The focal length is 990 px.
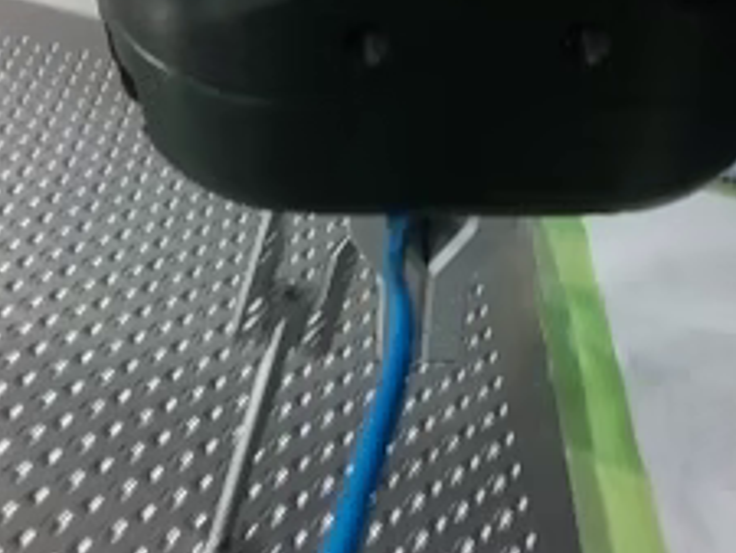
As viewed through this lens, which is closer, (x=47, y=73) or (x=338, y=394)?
(x=338, y=394)

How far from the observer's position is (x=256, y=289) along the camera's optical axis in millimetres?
303

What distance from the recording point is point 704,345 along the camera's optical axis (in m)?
0.606

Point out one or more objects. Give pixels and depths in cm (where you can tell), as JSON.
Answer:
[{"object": "thin post", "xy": [276, 338], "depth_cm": 31.5}, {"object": "blue cable", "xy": [364, 453]}]

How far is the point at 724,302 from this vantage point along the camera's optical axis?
2.160 feet

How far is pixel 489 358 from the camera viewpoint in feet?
1.722

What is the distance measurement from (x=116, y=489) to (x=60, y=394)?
0.179ft

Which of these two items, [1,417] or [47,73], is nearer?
[1,417]

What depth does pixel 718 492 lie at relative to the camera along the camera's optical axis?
1.616 feet

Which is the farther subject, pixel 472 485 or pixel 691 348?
pixel 691 348

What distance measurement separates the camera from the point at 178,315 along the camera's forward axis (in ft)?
1.574

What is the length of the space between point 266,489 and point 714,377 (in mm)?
300

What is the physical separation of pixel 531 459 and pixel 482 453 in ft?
0.080

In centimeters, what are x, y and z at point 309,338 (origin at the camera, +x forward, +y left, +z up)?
(31.5, 1.9, -2.0)

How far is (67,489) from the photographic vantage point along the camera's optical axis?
38.3 cm

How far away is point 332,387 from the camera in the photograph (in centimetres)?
46.8

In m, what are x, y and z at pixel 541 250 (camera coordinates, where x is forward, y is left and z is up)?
(0.631, -0.110, 0.017)

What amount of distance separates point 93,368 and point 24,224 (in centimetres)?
11.3
